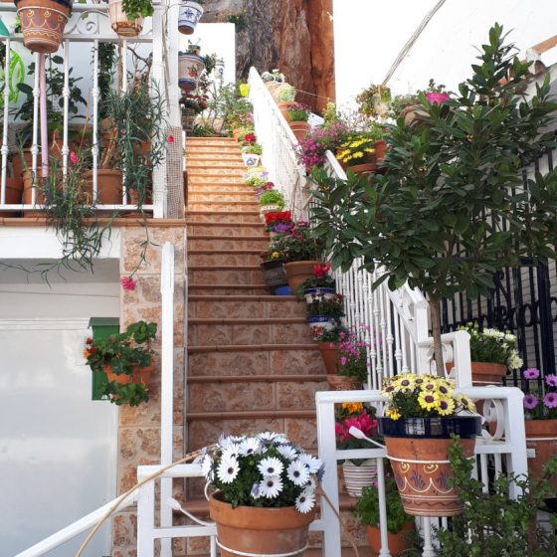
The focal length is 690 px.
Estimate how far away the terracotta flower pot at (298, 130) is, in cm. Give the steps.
Endpoints: (289, 127), (310, 127)
Real size ~ 24.8 cm
Apparent size = 310 - 289 = 21 px
Distance from the camera = focal length * real size / apparent size = 690 * 24.8 / 21 = 814.9 cm
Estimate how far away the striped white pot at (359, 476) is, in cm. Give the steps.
Endpoints: (360, 461), (360, 497)
Real size ~ 18.2 cm
Apparent size = 497 - 461 = 36 px
Distance from the camera = focal length * real size / apparent size = 690 * 18.2 / 36 = 348.8 cm
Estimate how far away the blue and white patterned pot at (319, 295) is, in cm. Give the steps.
Endpoints: (303, 297), (334, 291)
Real size ~ 23.9 cm
Apparent size = sqrt((334 - 303)**2 + (297 - 291)**2) = 32 px
Distance from the camera = focal length * real size / apparent size = 690 * 23.9 / 32 = 515.3 cm
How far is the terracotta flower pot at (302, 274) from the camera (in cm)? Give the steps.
Endpoints: (296, 261), (296, 294)
Real size ~ 27.5 cm
Apparent size = 294 - 261 = 33 px
Distance from the camera = focal length * real size / apparent size = 690 * 27.5 / 33 = 575.0 cm
